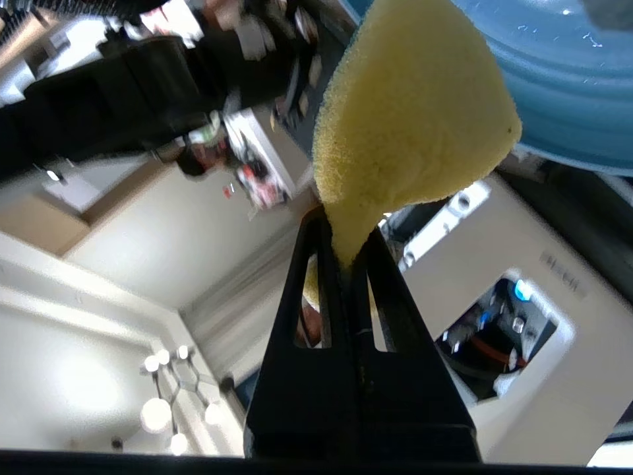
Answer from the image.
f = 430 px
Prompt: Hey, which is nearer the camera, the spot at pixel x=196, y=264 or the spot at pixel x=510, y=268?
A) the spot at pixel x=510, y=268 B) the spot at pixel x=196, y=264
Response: A

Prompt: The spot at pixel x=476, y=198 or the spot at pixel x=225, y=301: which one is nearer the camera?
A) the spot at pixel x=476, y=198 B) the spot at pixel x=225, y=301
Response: A

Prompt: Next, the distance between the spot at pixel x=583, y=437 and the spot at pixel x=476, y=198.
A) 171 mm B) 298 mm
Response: A

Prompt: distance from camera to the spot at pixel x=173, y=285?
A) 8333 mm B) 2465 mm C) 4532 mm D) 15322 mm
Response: C

